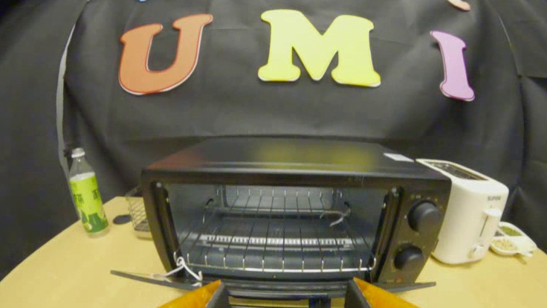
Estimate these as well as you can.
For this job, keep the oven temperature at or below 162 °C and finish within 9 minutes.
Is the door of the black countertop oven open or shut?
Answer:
The oven door is open.
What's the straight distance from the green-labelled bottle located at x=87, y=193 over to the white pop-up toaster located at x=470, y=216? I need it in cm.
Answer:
about 68.0 cm
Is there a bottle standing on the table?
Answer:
Yes, there is.
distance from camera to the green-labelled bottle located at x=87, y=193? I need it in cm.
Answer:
about 36.1 cm
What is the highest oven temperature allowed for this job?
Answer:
The highest oven temperature allowed is 162 °C.
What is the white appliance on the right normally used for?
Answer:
It is normally used for toasting slices of bread.
